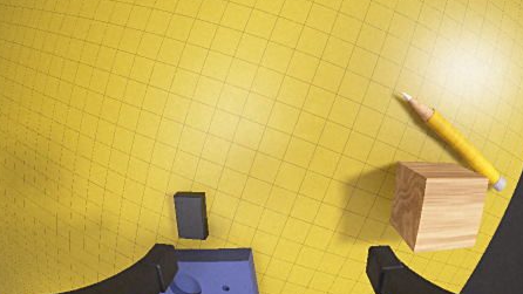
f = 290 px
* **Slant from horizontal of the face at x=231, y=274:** 0 deg
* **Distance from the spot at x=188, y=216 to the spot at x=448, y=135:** 18.9 cm
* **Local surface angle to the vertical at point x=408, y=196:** 0 deg
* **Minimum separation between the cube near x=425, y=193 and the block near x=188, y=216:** 13.4 cm
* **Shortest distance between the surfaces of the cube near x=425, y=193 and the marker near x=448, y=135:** 0.7 cm
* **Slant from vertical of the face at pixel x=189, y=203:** 88 deg
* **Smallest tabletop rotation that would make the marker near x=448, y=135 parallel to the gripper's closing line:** 34 deg
